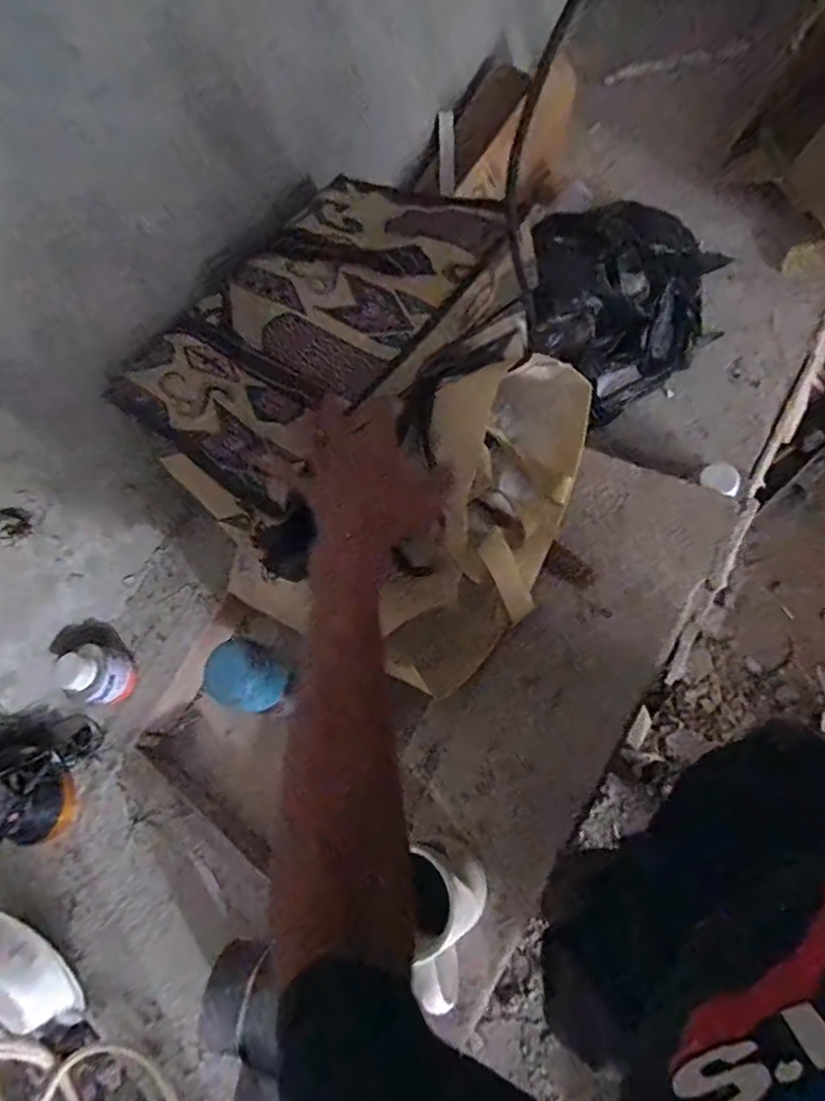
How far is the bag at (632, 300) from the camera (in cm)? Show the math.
Edge pixels: (608, 203), (608, 424)
Physical span ≈ 27.6 cm
Span in pixels = 424 - 203 = 221 px
Focal length ≈ 610 px
Distance = focal length · physical span / span in pixels = 610 · 27.6 / 221 = 76.2 cm
